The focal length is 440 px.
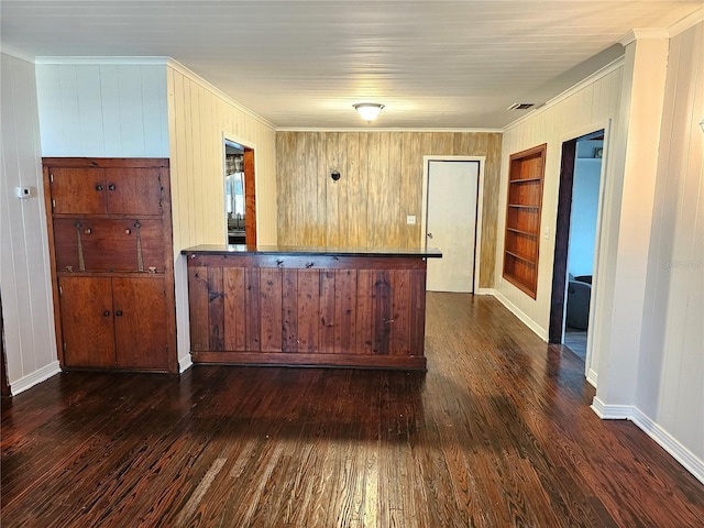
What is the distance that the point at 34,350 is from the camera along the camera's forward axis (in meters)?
3.28

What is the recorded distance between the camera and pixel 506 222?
5992 mm

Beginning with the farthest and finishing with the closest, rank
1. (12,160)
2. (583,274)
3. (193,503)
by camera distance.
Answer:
(583,274) > (12,160) > (193,503)

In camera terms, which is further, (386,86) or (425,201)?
(425,201)

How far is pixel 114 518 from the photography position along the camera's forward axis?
1.92m

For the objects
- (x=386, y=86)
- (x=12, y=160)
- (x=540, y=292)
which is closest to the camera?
(x=12, y=160)

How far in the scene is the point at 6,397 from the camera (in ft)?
9.89

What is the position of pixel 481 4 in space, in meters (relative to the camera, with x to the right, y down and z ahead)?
(0.66, -1.32, 2.22)

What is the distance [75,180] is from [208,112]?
127 cm

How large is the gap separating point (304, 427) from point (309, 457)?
1.08 ft

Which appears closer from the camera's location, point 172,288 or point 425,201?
point 172,288

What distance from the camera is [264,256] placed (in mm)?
3625

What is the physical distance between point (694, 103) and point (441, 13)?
1455mm

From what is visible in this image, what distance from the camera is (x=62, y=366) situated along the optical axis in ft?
11.6

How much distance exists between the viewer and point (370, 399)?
10.2ft

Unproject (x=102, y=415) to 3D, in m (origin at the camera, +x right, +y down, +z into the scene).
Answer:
(-1.62, 0.98, 2.83)

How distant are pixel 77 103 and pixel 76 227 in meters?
0.93

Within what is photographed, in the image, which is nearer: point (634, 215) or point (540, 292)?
point (634, 215)

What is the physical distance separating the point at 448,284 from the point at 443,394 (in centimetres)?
359

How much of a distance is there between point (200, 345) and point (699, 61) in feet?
12.8

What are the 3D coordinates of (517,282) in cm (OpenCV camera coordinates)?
(210, 23, 552)

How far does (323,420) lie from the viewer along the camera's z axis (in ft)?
9.17

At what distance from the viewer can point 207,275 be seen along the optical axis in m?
3.65
